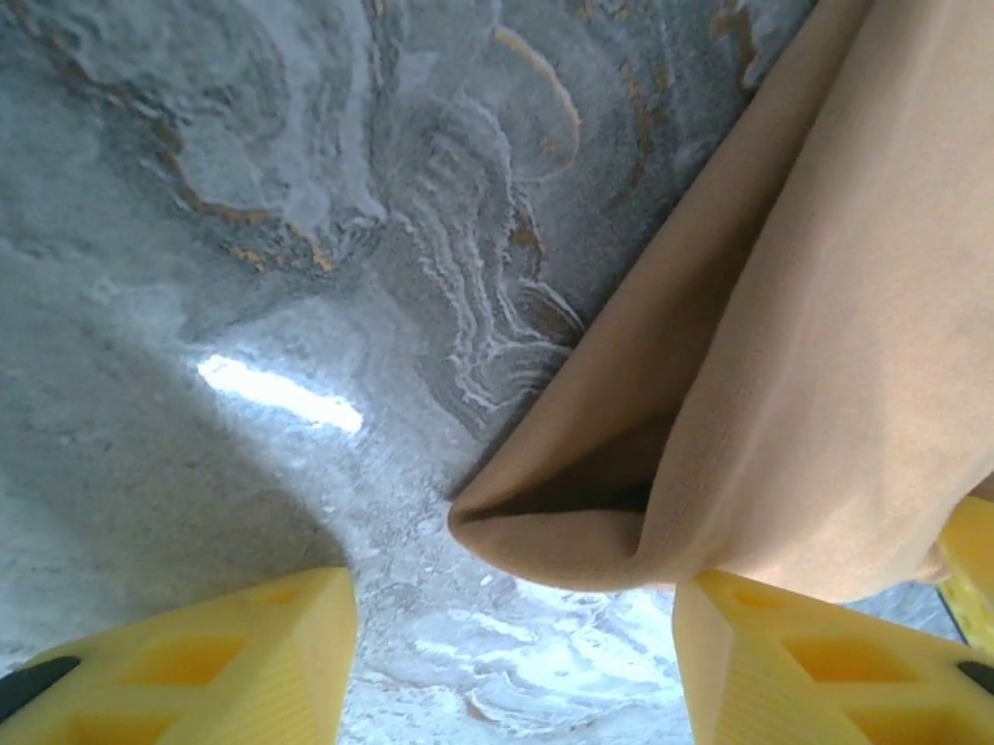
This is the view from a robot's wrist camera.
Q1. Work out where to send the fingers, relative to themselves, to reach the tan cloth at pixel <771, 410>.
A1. 3.5 cm to the right, 3.1 cm up, 0.4 cm forward

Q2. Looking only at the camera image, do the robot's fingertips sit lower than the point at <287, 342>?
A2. yes

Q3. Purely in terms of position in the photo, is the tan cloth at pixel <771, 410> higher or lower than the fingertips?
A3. higher

